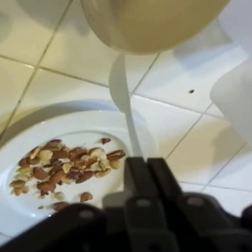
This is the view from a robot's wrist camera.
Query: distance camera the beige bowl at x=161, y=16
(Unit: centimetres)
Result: 33.7 cm
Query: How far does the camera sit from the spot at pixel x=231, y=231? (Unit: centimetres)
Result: 10.9 cm
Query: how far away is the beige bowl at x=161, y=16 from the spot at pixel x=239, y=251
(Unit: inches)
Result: 10.4 in
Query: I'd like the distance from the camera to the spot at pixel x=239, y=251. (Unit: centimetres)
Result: 10.0 cm
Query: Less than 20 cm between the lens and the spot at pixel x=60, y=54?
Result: No
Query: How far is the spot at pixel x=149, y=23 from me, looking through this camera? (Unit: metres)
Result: 0.335 m
